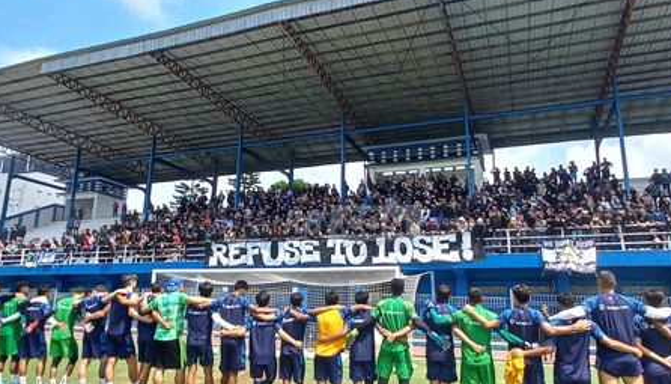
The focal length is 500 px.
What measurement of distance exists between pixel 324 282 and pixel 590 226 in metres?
9.86

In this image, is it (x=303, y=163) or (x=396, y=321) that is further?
(x=303, y=163)

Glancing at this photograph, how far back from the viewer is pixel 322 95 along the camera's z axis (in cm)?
2702

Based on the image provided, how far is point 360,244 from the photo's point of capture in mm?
19663

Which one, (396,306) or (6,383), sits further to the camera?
(6,383)

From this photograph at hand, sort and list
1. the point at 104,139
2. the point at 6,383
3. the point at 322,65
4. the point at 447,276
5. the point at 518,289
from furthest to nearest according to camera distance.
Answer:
1. the point at 104,139
2. the point at 322,65
3. the point at 447,276
4. the point at 6,383
5. the point at 518,289

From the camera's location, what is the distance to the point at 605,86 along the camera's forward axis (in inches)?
959

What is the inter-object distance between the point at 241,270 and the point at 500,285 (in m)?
10.0

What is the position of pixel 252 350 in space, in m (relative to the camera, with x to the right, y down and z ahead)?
(-1.19, 2.29, 7.38)

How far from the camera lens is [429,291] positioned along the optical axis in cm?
1954

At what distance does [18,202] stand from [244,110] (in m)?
35.5

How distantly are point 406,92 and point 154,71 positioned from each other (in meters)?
12.9

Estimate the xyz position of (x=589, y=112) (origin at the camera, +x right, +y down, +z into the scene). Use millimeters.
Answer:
(14821, -4665, 27714)

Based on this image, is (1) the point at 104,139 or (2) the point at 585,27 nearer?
(2) the point at 585,27

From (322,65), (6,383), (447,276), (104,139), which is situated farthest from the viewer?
(104,139)

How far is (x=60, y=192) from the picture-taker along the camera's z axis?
149 feet

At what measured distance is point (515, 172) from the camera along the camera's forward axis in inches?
928

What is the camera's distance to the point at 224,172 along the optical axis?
133ft

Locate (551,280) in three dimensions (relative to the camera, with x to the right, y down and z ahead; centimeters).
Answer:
(837, 343, 1860)

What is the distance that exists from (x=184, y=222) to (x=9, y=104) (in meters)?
11.8

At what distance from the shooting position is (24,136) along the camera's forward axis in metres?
34.1

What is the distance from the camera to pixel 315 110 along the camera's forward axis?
28962 millimetres

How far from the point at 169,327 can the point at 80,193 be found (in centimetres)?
4055
